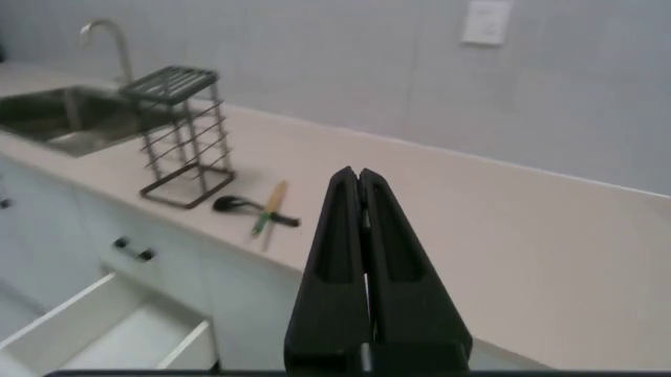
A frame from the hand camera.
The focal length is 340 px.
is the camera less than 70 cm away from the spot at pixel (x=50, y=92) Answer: no
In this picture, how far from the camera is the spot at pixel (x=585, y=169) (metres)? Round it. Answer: 0.84 m
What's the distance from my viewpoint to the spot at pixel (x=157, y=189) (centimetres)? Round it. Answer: 68 cm
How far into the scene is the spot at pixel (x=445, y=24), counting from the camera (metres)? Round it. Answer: 0.84 m
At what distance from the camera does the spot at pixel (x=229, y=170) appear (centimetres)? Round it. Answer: 73 cm
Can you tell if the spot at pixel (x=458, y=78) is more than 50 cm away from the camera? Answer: yes
